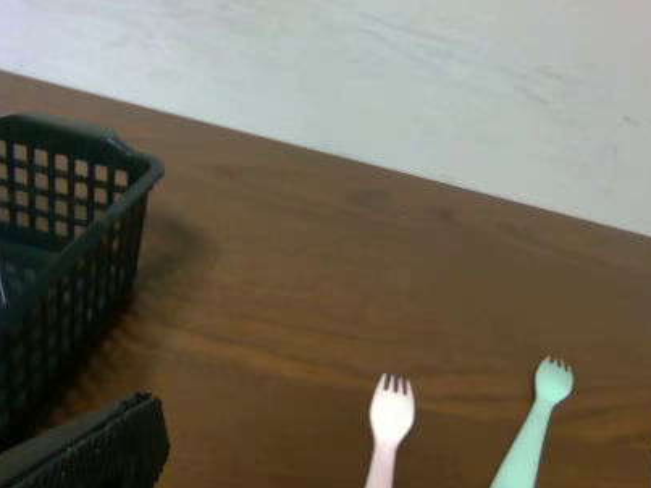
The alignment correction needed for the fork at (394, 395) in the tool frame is 0.8 centimetres to the left and 14.2 centimetres down.
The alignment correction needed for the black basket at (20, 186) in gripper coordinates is 24.3 centimetres to the left and 2.9 centimetres down.
